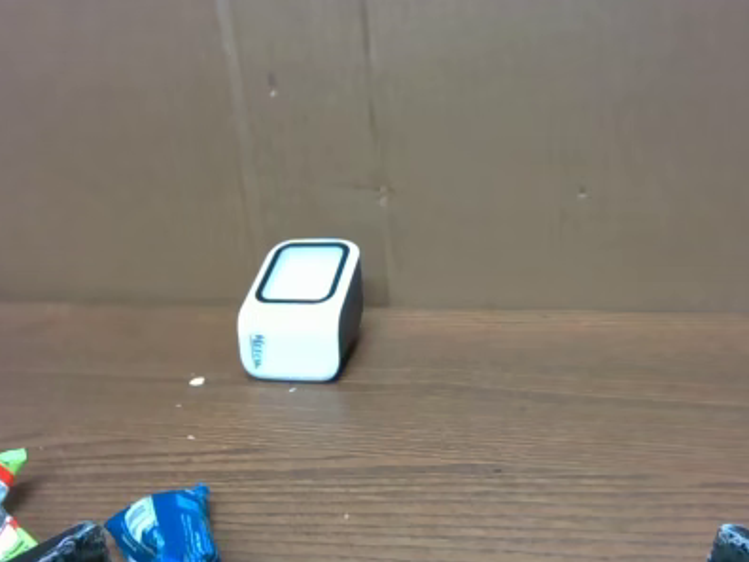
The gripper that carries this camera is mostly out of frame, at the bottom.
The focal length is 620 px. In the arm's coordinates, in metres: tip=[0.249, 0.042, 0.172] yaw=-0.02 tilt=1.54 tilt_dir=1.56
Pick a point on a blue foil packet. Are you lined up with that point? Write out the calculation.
Blue foil packet: pixel (159, 526)
Where the gripper would land if lowered straight down: below the picture
Gap right in the picture ≈ -0.136 m
Gap up in the picture ≈ 0.163 m
Picture right, in the arm's axes = (cos(yaw), sin(yaw)) = (cos(-0.02), sin(-0.02)) = (1.000, -0.020)
Picture up, in the arm's axes = (-sin(yaw), cos(yaw)) = (0.020, 1.000)
Move = gap right * picture right + gap up * picture up = -0.136 * (1.000, -0.020) + 0.163 * (0.020, 1.000) = (-0.133, 0.166) m
Goal = tip + move = (0.249, 0.042) + (-0.133, 0.166) = (0.116, 0.208) m
Length of the move = sqrt((-0.133)^2 + 0.166^2) = 0.213 m
Lined up (within 0.02 m)? 0.213 >= 0.02, so no
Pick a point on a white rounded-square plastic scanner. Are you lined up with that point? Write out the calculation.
White rounded-square plastic scanner: pixel (303, 307)
Where the gripper would land if lowered straight down: below the picture
Gap right in the picture ≈ -0.099 m
Gap up in the picture ≈ 0.404 m
Picture right, in the arm's axes = (cos(yaw), sin(yaw)) = (cos(-0.02), sin(-0.02)) = (1.000, -0.020)
Picture up, in the arm's axes = (-sin(yaw), cos(yaw)) = (0.020, 1.000)
Move = gap right * picture right + gap up * picture up = -0.099 * (1.000, -0.020) + 0.404 * (0.020, 1.000) = (-0.091, 0.406) m
Goal = tip + move = (0.249, 0.042) + (-0.091, 0.406) = (0.158, 0.448) m
Length of the move = sqrt((-0.091)^2 + 0.406^2) = 0.416 m
Lined up (within 0.02 m)? 0.416 >= 0.02, so no
